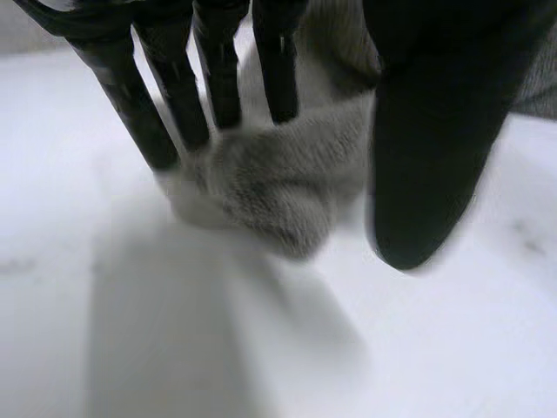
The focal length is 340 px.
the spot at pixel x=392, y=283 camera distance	30 centimeters.
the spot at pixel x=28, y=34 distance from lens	57 centimeters.
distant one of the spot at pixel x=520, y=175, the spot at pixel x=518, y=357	The spot at pixel x=520, y=175.
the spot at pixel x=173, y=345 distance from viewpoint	25 centimeters.
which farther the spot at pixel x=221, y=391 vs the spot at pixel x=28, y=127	The spot at pixel x=28, y=127.
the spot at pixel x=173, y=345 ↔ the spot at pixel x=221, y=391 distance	5 centimeters.
